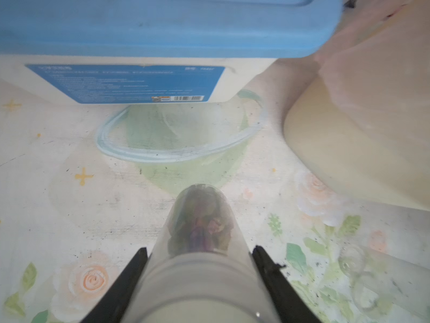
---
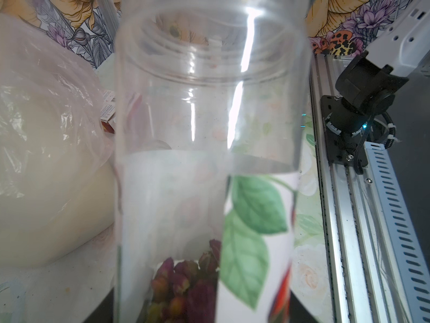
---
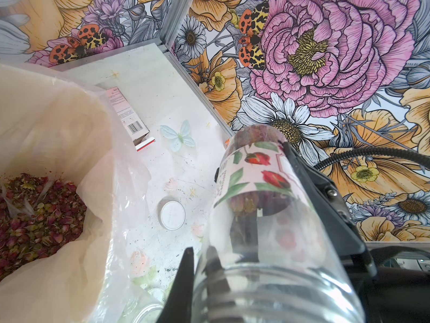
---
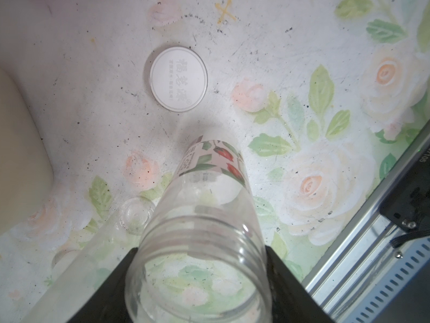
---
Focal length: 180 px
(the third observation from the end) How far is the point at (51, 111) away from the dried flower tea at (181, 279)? They're about 172 millimeters apart.
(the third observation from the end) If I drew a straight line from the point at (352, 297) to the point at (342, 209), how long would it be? I'd say 127 millimeters.
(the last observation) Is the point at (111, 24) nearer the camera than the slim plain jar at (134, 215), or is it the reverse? The point at (111, 24) is closer to the camera.
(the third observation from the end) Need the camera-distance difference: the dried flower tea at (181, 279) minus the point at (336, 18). -492 millimeters.
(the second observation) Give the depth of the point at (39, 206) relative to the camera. Approximately 154 millimeters.
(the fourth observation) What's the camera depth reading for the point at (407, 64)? It's about 234 millimeters away.
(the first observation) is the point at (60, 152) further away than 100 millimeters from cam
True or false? True
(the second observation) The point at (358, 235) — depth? That's 335 millimeters.
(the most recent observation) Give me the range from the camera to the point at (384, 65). Its depth is about 231 millimeters.
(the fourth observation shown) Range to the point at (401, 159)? 261 millimeters.
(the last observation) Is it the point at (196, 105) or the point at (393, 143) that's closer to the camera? The point at (196, 105) is nearer the lens.
